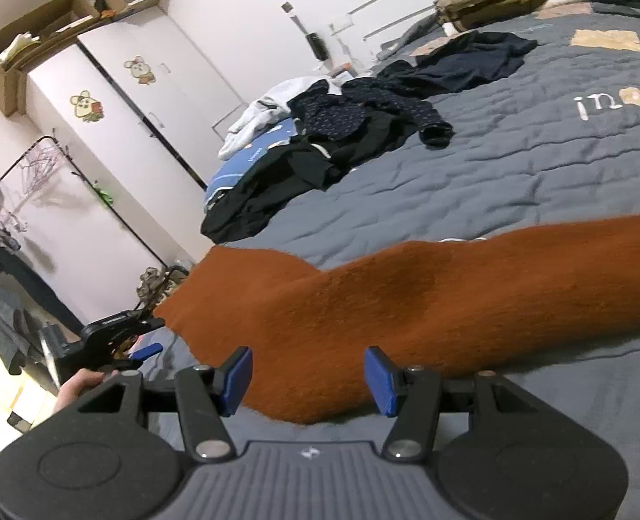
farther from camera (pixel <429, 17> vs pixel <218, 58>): pixel <218, 58>
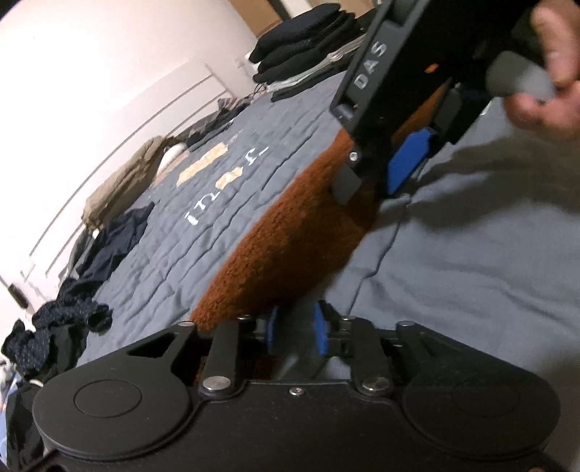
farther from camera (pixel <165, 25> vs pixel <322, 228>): pixel <165, 25>
